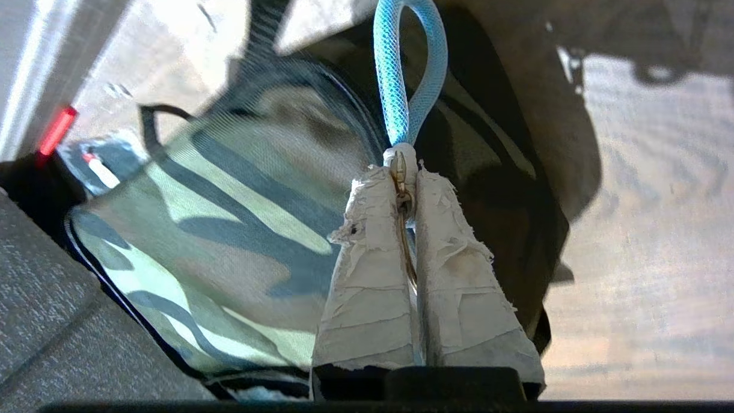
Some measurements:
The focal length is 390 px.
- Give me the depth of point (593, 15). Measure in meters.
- 0.238 meters or so.
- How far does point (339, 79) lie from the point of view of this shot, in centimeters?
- Close to 13.6 centimeters.
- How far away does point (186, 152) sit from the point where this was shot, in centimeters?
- I'd say 19.1 centimeters.
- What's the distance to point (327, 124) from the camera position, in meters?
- The depth is 0.146 meters.
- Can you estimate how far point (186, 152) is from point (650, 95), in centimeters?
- About 28.5 centimeters, straight-line.
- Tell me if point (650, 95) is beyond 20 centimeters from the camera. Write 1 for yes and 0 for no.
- 1
